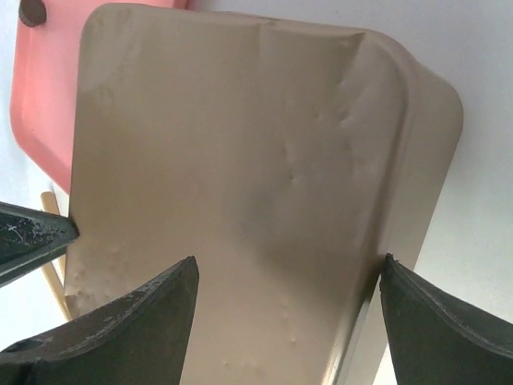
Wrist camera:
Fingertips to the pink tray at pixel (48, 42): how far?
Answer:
0.371 m
